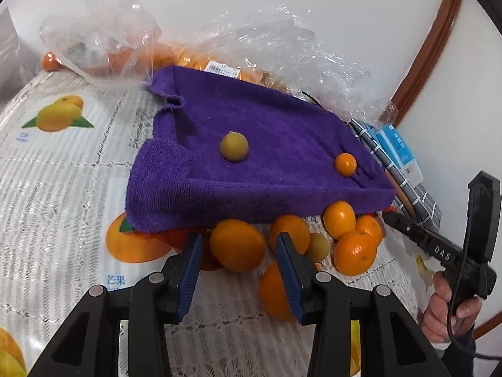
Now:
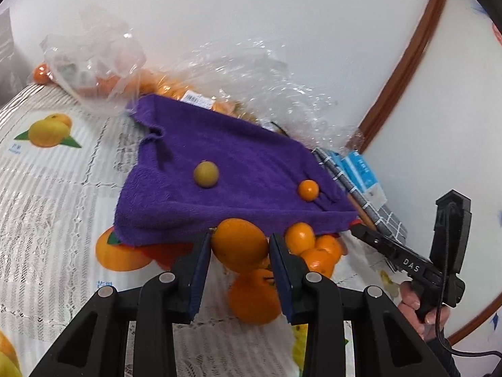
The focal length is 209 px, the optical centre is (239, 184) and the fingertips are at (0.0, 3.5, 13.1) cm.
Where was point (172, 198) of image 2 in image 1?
[192, 174]
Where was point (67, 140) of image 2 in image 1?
[78, 121]
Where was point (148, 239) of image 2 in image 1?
[166, 224]
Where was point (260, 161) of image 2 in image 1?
[293, 132]
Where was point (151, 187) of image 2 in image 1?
[166, 162]
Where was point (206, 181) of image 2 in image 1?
[234, 154]
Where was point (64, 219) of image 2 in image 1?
[73, 206]
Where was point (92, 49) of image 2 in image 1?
[97, 24]
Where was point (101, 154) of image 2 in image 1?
[115, 131]
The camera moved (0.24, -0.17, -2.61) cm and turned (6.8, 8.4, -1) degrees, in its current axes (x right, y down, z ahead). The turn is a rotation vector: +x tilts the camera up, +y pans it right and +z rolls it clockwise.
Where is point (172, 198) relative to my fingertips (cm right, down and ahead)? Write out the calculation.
Match in image 1: (192, 174)
Lens distortion: too large to triangulate
Depth ≈ 14.2 cm
Right of the camera ≈ -4.7 cm
Down from the camera ≈ 0.9 cm
Offset = (right, down, depth) − fingertips = (-4.7, 0.9, 14.2) − (0.0, 3.5, 13.1) = (-4.7, -2.6, 1.1) cm
Is that point where the fingertips would close? no
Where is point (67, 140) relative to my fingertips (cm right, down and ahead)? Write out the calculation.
Match in image 1: (78, 121)
Lens distortion: too large to triangulate
Depth ≈ 16.5 cm
Right of the camera ≈ -18.6 cm
Down from the camera ≈ -4.8 cm
Offset = (right, down, depth) − fingertips = (-18.6, -4.8, 16.5) − (0.0, 3.5, 13.1) = (-18.6, -8.3, 3.4) cm
Is that point where the fingertips would close? no
